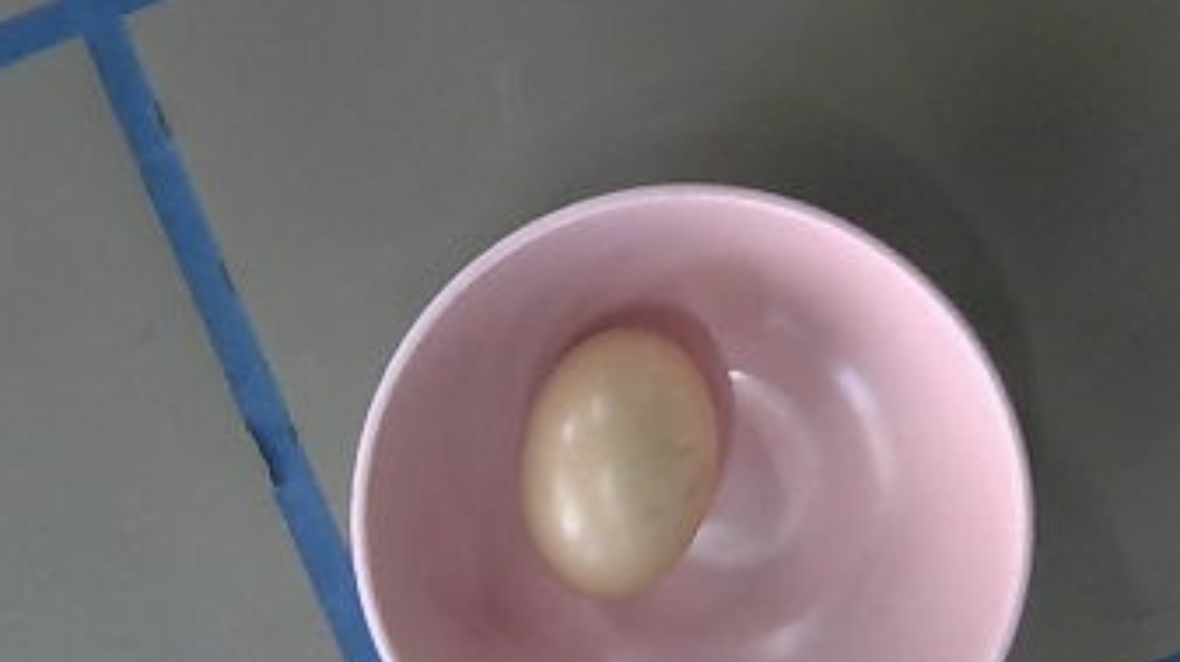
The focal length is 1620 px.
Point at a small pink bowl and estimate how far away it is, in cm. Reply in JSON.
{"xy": [856, 660], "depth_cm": 35.3}
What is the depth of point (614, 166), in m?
0.373
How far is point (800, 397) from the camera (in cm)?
36.4
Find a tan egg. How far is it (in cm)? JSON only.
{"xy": [625, 457], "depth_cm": 34.9}
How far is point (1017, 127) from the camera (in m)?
0.372
